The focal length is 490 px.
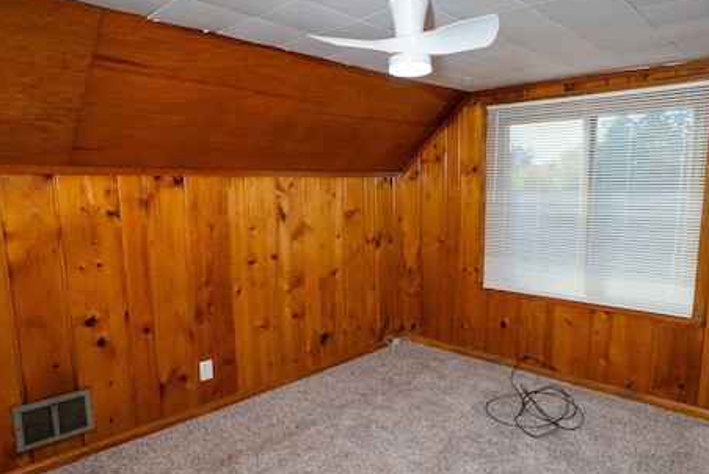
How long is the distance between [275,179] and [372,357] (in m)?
1.52

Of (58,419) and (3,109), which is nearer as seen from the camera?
(3,109)

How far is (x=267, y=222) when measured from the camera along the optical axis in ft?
10.3

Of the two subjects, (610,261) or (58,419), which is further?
(610,261)

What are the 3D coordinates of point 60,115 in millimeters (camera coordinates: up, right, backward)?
(481, -1167, -2113)

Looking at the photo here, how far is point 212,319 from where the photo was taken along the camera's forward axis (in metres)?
2.91

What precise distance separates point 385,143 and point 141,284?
180 centimetres

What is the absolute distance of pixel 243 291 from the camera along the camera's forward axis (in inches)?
120

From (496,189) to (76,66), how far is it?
2494mm

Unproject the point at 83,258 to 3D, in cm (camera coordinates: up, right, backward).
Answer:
(-11, -127, -245)

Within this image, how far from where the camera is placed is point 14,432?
227 centimetres

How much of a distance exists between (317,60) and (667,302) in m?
2.33

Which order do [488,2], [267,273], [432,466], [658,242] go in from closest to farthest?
[488,2]
[432,466]
[658,242]
[267,273]

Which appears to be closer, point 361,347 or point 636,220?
point 636,220

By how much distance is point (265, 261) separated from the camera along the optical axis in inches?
124

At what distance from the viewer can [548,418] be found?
2.62 meters

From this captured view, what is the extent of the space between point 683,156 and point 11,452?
3.58 m

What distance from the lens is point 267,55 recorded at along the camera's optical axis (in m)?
2.37

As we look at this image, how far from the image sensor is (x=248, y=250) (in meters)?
3.05

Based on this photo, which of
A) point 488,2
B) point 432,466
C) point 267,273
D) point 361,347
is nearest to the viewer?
point 488,2

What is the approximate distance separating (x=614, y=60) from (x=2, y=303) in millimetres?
3148

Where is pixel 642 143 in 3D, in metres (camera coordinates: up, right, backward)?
(0.53, 1.64, -2.69)

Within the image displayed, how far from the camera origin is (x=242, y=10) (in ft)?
6.23
